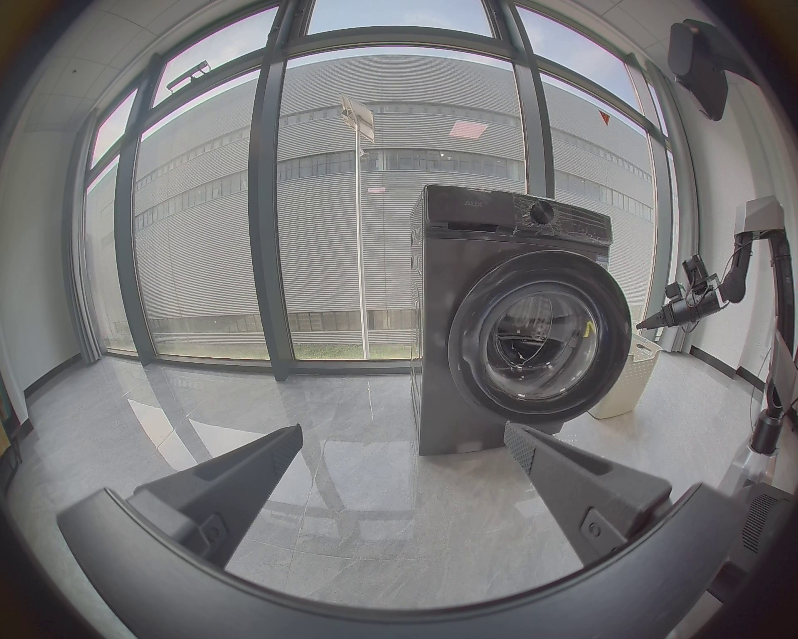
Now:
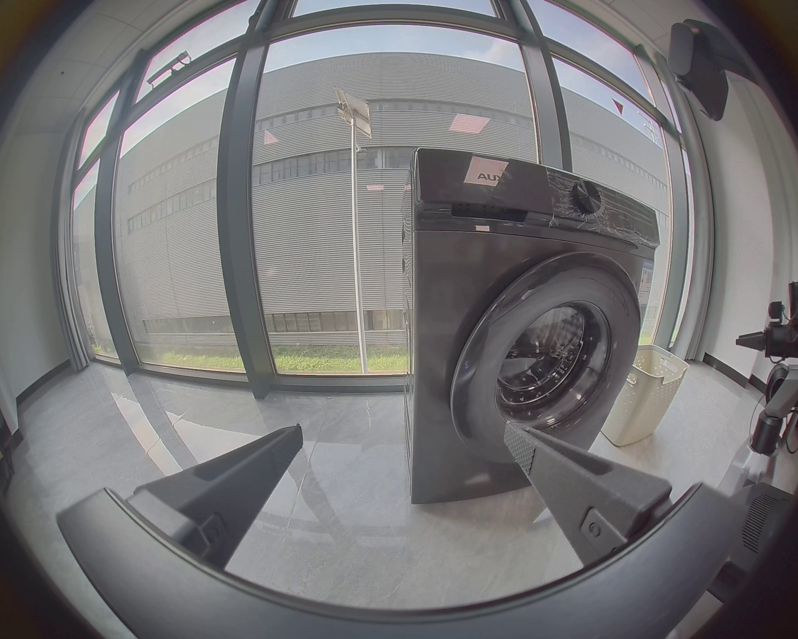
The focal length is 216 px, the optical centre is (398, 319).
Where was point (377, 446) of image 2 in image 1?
[388, 415]
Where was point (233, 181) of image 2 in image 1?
[263, 188]
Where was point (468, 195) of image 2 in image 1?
[459, 216]
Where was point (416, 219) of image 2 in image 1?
[425, 232]
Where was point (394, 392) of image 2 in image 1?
[403, 373]
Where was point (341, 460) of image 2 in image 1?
[358, 426]
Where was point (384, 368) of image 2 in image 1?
[393, 353]
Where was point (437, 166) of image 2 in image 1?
[439, 196]
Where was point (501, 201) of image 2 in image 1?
[481, 219]
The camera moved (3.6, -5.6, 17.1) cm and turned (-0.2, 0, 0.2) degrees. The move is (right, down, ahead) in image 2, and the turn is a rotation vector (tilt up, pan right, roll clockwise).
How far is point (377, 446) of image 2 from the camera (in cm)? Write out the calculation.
Match in image 1: (388, 415)
Lens distortion: too large to triangulate
Estimated depth ≈ 74.4 cm
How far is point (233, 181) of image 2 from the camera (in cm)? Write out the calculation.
Match in image 1: (263, 188)
Lens distortion: too large to triangulate
Estimated depth ≈ 69.3 cm
